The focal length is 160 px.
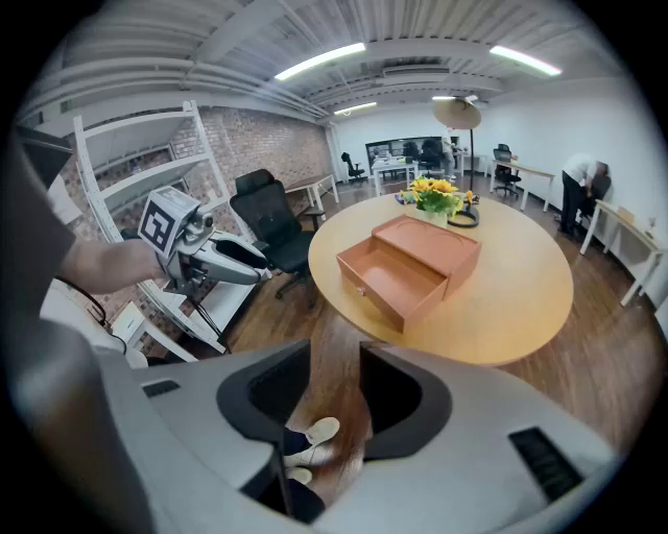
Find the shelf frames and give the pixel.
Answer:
(136, 146)

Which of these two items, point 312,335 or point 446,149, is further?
point 446,149

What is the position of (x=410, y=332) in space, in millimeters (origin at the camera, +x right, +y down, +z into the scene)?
(127, 115, 237)

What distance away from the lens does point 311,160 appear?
392.6 cm

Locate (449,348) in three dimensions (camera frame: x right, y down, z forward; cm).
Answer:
(17.7, 13.2, 19.4)

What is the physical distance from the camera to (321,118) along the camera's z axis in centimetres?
408.8

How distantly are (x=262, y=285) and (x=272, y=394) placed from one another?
182.9 cm

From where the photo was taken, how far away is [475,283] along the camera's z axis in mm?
267

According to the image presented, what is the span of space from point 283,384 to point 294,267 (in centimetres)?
104.2

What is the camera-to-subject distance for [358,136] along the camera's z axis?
4330 mm

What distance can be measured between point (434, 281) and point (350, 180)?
5915 mm

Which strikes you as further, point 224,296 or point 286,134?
point 286,134

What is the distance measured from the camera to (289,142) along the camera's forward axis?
2.974 m

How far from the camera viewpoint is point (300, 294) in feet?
4.743

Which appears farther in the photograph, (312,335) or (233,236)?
(312,335)

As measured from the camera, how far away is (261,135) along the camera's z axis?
2.191 metres

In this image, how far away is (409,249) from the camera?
309 millimetres

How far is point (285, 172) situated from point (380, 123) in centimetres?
356.2
